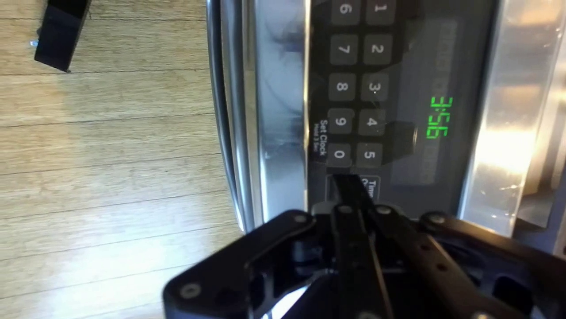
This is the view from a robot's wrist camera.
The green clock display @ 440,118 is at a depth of 179 millimetres.
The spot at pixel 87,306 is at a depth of 1131 millimetres.
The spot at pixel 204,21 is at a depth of 950 millimetres.
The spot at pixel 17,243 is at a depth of 999 millimetres.
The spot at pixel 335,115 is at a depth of 178 millimetres.
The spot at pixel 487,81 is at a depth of 168 millimetres.
